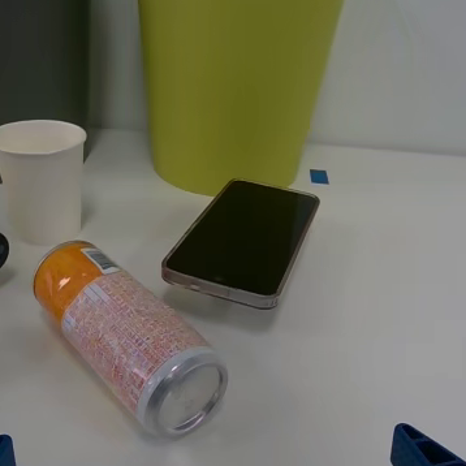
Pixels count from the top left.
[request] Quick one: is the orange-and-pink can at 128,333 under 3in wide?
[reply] yes
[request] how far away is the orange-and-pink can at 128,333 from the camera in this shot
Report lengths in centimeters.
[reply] 26.0cm
